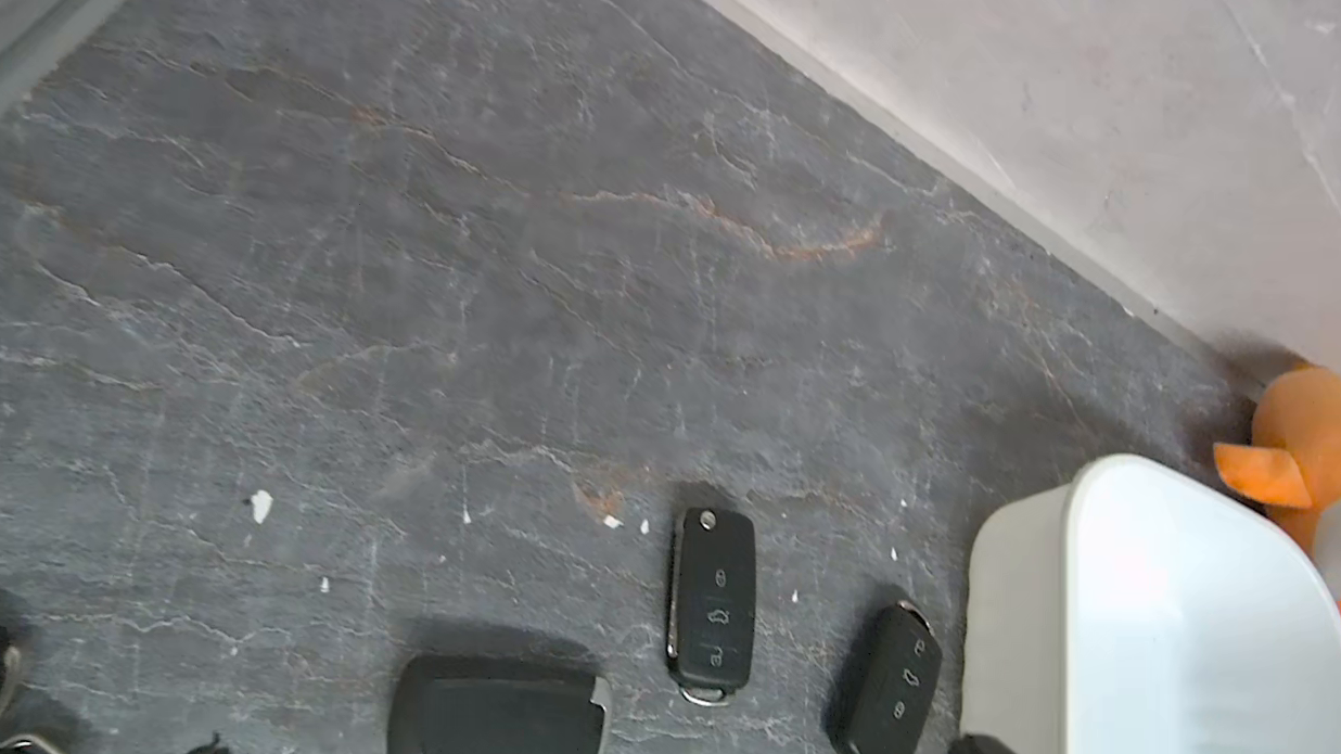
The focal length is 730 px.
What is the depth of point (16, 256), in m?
0.254
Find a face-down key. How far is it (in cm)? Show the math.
Location: (499, 727)
Edge pixels: (390, 710), (602, 740)
Size in pixels = sqrt((602 - 390)**2 + (740 - 710)**2) = 214 px
Physical size ~ 7.3 cm
Distance = focal length * physical size / size in pixels = 730 * 7.3 / 214 = 24.9 cm
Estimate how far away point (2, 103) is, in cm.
27.2
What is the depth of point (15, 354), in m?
0.245
